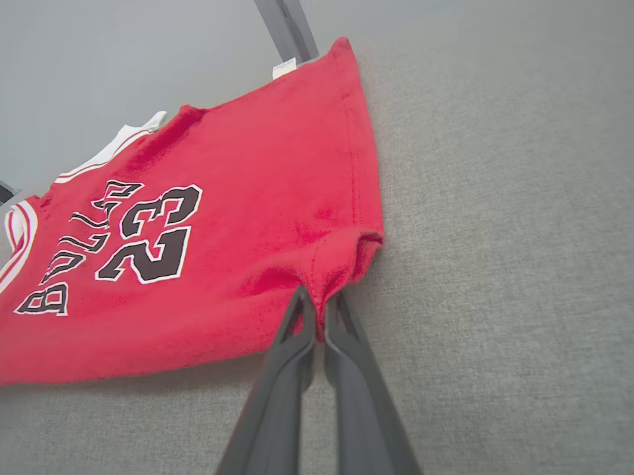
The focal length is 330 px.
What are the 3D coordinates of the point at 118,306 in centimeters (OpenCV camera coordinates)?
(-13.1, 4.6, 21.0)

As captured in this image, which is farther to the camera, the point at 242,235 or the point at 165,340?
the point at 242,235

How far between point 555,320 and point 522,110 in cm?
12.8

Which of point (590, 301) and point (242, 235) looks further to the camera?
point (242, 235)

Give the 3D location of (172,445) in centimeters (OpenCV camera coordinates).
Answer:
(-7.3, 10.5, 15.4)

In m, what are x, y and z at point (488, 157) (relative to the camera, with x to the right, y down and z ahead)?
(0.092, -0.043, 0.179)

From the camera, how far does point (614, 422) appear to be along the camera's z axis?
0.099m

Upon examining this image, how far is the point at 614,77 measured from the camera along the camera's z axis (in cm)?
18.2

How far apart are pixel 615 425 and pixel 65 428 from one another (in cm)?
27.3

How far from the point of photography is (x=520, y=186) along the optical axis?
16.1cm

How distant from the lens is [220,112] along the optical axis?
332 mm

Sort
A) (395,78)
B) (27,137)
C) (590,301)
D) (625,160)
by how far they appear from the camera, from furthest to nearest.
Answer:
1. (27,137)
2. (395,78)
3. (625,160)
4. (590,301)

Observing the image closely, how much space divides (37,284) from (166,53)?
0.558m

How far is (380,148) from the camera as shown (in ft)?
0.701

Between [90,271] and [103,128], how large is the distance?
0.711m

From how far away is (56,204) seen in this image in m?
0.345

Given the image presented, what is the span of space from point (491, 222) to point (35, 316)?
0.311 metres

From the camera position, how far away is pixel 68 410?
191mm

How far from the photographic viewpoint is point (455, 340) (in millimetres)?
131

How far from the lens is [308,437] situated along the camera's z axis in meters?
0.131

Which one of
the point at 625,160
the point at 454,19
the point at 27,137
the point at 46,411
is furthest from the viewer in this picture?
the point at 27,137

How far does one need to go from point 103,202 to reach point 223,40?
0.464 m

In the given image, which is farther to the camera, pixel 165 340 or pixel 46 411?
pixel 46 411
